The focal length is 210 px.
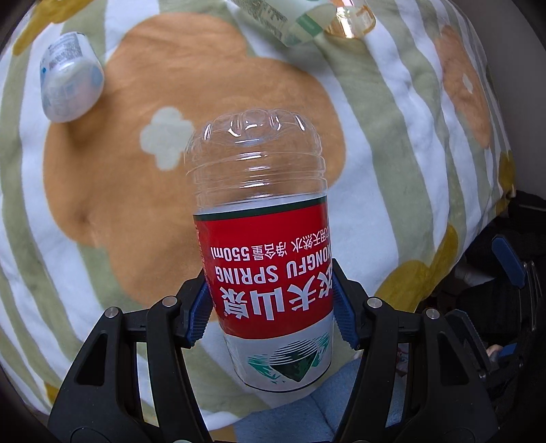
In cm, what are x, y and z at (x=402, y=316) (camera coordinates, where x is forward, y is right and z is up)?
(6.8, 5.4, -4.3)

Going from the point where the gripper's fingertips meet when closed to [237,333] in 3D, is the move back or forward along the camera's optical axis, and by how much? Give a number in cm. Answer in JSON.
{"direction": "back", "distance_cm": 4.9}

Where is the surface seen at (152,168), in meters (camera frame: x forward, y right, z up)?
(0.132, -0.087, 0.033)

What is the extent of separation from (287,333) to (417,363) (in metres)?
0.056

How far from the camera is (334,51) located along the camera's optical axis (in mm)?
146

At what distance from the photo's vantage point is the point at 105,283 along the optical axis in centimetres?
12.1

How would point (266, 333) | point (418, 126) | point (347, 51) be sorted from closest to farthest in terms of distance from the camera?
point (266, 333), point (347, 51), point (418, 126)

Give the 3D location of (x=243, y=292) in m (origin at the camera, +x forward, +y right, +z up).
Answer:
(0.077, -0.011, -0.030)

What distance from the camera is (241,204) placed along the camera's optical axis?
0.076 metres

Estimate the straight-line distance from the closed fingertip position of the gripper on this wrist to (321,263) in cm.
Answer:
5.3

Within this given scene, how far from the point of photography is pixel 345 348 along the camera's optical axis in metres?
0.188

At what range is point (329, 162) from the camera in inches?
6.36

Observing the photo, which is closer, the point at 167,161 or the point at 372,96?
the point at 167,161

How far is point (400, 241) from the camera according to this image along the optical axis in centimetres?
18.9

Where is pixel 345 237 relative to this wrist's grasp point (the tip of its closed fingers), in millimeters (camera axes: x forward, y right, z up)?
(40, 62, 15)

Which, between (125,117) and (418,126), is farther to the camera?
(418,126)

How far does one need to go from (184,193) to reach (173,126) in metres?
0.051

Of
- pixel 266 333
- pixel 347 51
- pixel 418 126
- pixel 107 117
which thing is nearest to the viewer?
pixel 266 333

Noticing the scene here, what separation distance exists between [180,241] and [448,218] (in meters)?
0.326

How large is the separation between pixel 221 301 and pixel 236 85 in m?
0.147

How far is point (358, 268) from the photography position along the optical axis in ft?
0.582

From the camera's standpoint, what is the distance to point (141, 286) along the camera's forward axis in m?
0.131

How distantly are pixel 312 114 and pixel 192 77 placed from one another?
0.100m

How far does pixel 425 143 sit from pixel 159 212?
27.5 cm

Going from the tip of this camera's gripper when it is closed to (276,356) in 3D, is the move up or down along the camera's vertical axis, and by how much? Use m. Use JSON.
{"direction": "down", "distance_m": 0.028}

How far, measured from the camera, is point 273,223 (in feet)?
0.247

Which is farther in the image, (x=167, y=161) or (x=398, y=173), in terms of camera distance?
(x=398, y=173)
